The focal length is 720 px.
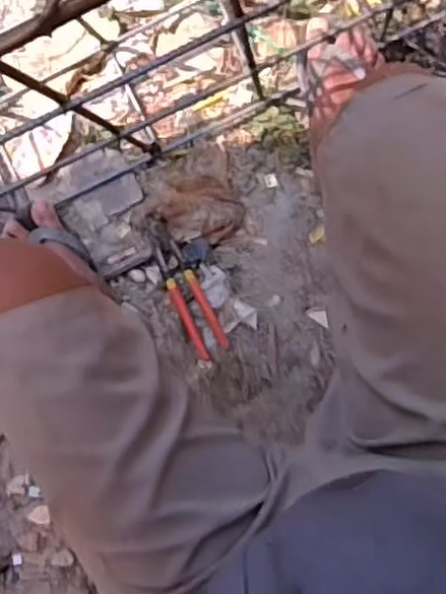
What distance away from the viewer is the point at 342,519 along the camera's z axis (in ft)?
1.475

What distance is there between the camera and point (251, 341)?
3.358 ft

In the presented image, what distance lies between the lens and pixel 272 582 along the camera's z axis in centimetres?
37.2

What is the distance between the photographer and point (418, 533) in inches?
16.48

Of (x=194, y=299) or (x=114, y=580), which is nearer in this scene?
(x=114, y=580)

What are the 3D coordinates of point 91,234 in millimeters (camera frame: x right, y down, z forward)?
(-193, -92, 1040)

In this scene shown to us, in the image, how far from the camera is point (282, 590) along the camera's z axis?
372 mm

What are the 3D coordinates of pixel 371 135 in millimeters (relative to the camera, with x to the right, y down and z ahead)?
(110, -120, 537)

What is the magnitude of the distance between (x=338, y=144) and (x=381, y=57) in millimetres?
479

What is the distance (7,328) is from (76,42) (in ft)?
2.076

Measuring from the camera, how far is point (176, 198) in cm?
102.0

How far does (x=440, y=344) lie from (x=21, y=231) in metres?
0.635

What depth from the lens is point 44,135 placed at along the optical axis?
1.019 meters

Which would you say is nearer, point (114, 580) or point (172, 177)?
point (114, 580)

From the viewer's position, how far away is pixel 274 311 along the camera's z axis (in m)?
1.030

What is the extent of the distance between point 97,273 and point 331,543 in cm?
66.1

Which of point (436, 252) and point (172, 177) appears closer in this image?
point (436, 252)

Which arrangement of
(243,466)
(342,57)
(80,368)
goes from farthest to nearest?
(342,57)
(243,466)
(80,368)

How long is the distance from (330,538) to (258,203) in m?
0.657

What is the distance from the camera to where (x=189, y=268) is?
101.3 centimetres

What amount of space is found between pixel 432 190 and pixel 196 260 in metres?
0.515

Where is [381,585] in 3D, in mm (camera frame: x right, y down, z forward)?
(81, 148, 387)

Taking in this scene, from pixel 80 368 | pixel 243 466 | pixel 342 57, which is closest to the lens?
pixel 80 368
